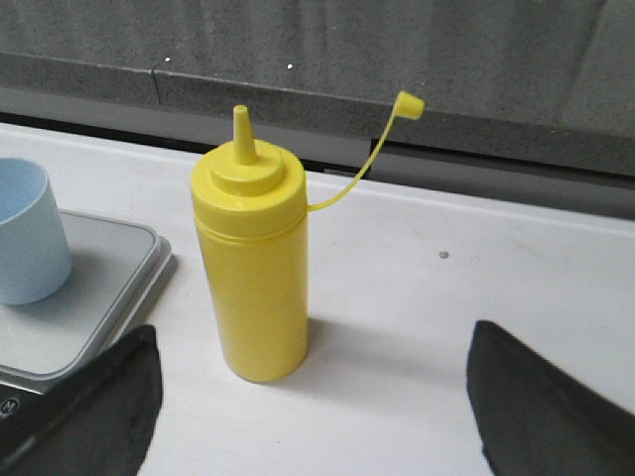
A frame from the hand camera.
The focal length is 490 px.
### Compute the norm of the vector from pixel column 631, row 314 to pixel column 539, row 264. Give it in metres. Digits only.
0.078

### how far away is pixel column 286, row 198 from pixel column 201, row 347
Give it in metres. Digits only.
0.175

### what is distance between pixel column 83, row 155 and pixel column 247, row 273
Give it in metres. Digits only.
0.372

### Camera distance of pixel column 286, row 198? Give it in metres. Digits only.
0.241

